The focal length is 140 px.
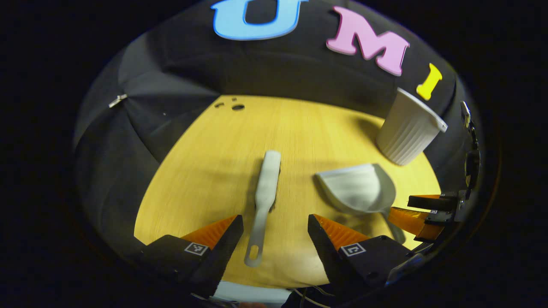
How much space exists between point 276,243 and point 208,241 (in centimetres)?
17.8

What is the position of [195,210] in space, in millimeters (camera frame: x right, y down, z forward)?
(-170, 132, 240)

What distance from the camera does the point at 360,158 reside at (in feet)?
1.175

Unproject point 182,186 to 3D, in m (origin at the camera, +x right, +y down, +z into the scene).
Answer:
(-0.226, 0.083, 0.276)

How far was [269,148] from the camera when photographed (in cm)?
37.5

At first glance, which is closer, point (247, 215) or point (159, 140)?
point (247, 215)

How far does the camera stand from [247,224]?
23.1 cm

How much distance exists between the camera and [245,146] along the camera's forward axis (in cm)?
37.9

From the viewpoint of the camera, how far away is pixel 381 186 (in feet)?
0.906

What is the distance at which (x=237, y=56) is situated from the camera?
0.401 m

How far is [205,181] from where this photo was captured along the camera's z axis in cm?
29.3

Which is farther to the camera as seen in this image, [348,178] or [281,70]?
[281,70]

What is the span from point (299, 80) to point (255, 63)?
20.1 centimetres

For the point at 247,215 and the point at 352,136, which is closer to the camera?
the point at 247,215

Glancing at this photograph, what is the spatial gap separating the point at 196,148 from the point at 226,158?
0.372 feet

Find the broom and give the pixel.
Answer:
(264,199)

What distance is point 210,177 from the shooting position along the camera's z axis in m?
0.302

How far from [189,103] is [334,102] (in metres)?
0.736
